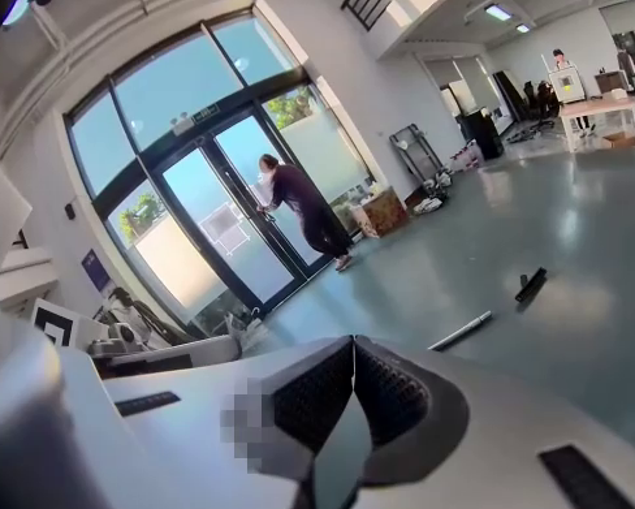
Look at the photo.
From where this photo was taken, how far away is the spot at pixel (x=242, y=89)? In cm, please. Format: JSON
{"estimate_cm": 215.8}
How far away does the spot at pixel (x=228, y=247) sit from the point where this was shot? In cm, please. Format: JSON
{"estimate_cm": 252.0}
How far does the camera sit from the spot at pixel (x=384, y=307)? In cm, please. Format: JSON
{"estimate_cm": 139.2}
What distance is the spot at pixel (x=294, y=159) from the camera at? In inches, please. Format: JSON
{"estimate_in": 98.4}
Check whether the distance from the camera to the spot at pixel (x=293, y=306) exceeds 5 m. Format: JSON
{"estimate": false}
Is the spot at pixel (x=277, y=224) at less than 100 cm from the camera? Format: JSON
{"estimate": false}
